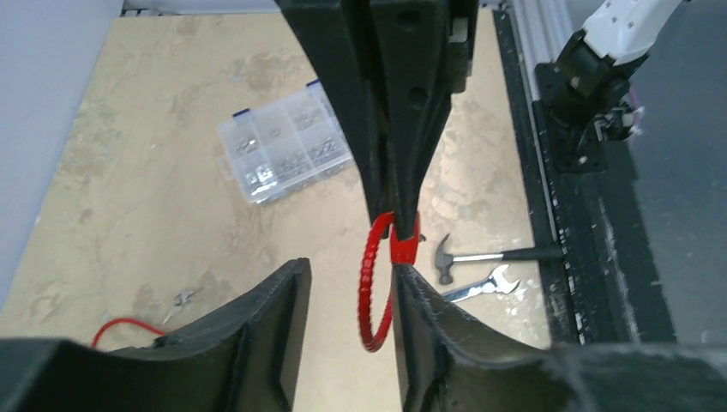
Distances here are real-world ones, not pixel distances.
* **line length the spot at (549, 305) to the spot at (256, 85):** 55.0 cm
* **depth reading for the spot at (534, 229):** 50.0 cm
* **the spot at (258, 228) depth:** 51.2 cm
* **dist the spot at (226, 130) to the spot at (534, 229):** 45.4 cm
* **the spot at (73, 185) camera depth:** 54.8 cm
* **the spot at (256, 85) z-depth:** 61.3 cm
* **the spot at (226, 130) depth from viewpoint:** 52.9 cm
* **the spot at (477, 218) camera depth:** 50.9 cm
